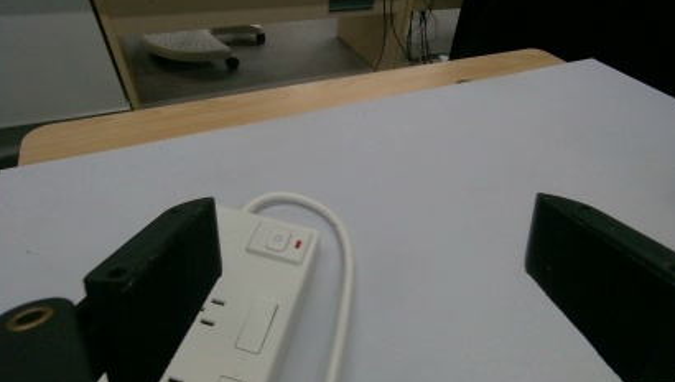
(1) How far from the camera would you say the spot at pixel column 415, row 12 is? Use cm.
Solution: 170.5 cm from the camera.
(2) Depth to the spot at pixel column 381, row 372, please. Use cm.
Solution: About 20.9 cm from the camera.
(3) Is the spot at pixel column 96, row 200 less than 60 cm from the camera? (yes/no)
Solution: yes
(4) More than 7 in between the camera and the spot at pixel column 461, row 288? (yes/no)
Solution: yes
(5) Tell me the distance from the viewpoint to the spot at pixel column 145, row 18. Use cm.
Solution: The camera is 117.9 cm from the spot at pixel column 145, row 18.
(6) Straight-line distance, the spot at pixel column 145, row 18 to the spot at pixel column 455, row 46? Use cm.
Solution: Roughly 119.7 cm.
